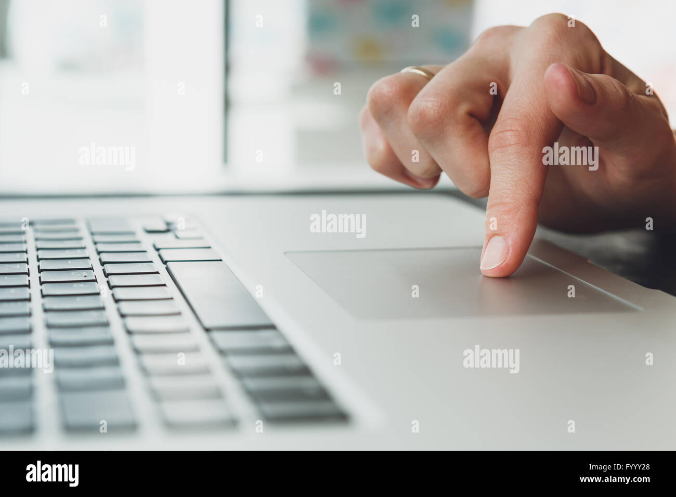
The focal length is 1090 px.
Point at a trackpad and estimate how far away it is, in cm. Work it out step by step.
Position in the image: (445, 285)
Endpoints: (288, 256), (635, 307)
Apparent size = √((635 - 288)² + (307 - 256)²) = 351 px
Physical size ≈ 10.7 cm
Depth = focal length · physical size / apparent size = 1090 · 10.7 / 351 = 33.2 cm
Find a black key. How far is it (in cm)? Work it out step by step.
Position in the image: (217, 296)
Endpoints: (169, 263), (270, 326)
Apparent size = √((270 - 169)² + (326 - 263)²) = 119 px
Physical size ≈ 3.3 cm
Depth = focal length · physical size / apparent size = 1090 · 3.3 / 119 = 30.2 cm
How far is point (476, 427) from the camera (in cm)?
24.4
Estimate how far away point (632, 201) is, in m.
0.429
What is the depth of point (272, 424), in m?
0.239
